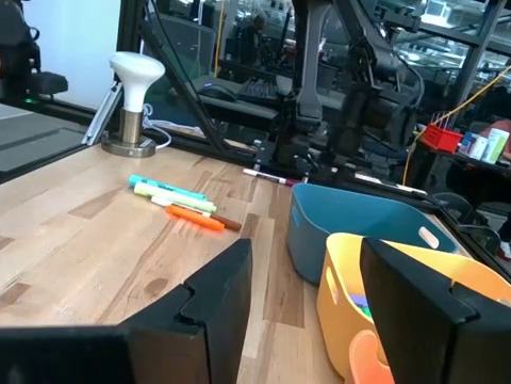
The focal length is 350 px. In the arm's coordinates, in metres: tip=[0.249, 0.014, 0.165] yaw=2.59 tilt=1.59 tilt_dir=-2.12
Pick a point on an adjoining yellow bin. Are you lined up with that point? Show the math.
Adjoining yellow bin: at (343, 320)
Spot straight below the gripper: below the picture
Error right in the picture ≈ 0.078 m
Error up in the picture ≈ 0.135 m
Picture right, in the arm's axes = (cos(yaw), sin(yaw)) = (cos(2.59), sin(2.59)) = (-0.852, 0.524)
Picture up, in the arm's axes = (-sin(yaw), cos(yaw)) = (-0.524, -0.852)
Move = error right × picture right + error up × picture up = 0.078 × (-0.852, 0.524) + 0.135 × (-0.524, -0.852) = (-0.137, -0.074) m
New position = tip + move = (0.249, 0.014) + (-0.137, -0.074) = (0.112, -0.060) m
Length of the move = √((-0.137)² + (-0.074)²) = 0.156 m
Lined up (within 0.02 m)? 0.156 ≥ 0.02, so no
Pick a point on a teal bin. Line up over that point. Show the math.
Teal bin: at (331, 211)
Spot straight below the gripper: below the picture
Error right in the picture ≈ 0.107 m
Error up in the picture ≈ 0.376 m
Picture right, in the arm's axes = (cos(yaw), sin(yaw)) = (cos(2.59), sin(2.59)) = (-0.852, 0.524)
Picture up, in the arm's axes = (-sin(yaw), cos(yaw)) = (-0.524, -0.852)
Move = error right × picture right + error up × picture up = 0.107 × (-0.852, 0.524) + 0.376 × (-0.524, -0.852) = (-0.288, -0.264) m
New position = tip + move = (0.249, 0.014) + (-0.288, -0.264) = (-0.039, -0.250) m
Length of the move = √((-0.288)² + (-0.264)²) = 0.391 m
Lined up already (within 0.02 m)? 0.391 ≥ 0.02, so no
